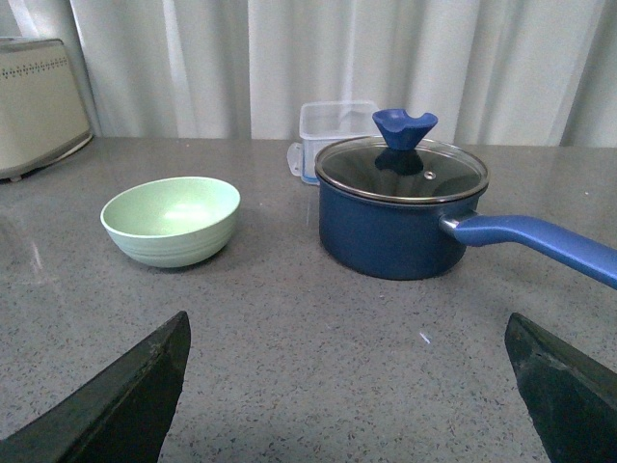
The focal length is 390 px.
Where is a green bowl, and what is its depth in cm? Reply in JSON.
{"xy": [168, 222], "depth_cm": 44.0}
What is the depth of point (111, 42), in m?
0.676
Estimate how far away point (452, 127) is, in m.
0.740
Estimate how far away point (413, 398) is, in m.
0.256
